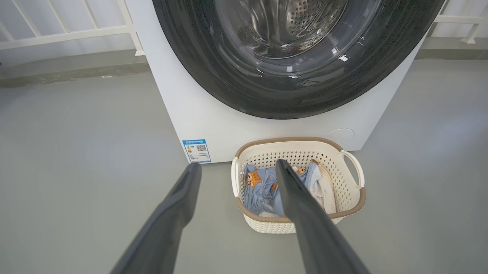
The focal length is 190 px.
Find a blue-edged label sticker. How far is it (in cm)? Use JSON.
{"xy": [195, 145], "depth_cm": 52.9}
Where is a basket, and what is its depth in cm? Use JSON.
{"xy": [299, 149], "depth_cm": 52.0}
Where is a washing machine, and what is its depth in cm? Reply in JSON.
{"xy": [273, 69], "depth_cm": 39.0}
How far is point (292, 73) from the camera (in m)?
0.39
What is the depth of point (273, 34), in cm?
38.4
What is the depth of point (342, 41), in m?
0.38
